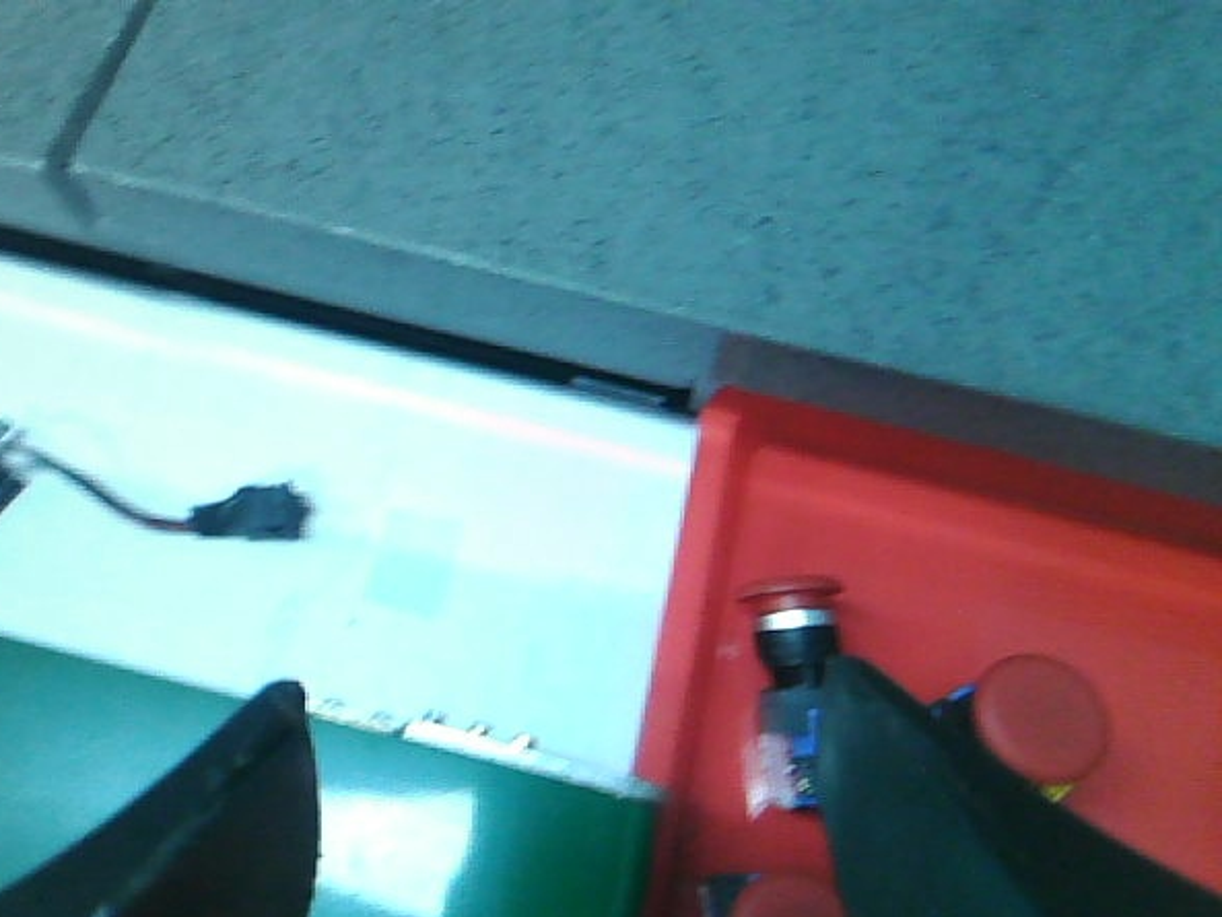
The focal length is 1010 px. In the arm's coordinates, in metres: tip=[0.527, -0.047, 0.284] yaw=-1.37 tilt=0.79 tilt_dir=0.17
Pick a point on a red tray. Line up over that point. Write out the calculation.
Red tray: at (893, 536)
Spot straight below the gripper: (567, 863)
Offset right in the picture: about 0.131 m
Offset up in the picture: about 0.120 m
Picture right, in the arm's axes = (cos(yaw), sin(yaw)) = (cos(-1.37), sin(-1.37)) = (0.199, -0.980)
Picture up, in the arm's axes = (-sin(yaw), cos(yaw)) = (0.980, 0.199)
Move = offset right * picture right + offset up * picture up = 0.131 * (0.199, -0.980) + 0.120 * (0.980, 0.199) = (0.144, -0.104) m
New position = tip + move = (0.527, -0.047) + (0.144, -0.104) = (0.671, -0.151) m
Distance to move = sqrt(0.144^2 + (-0.104)^2) = 0.178 m
Already lined up (within 0.02 m)? 0.178 >= 0.02, so no
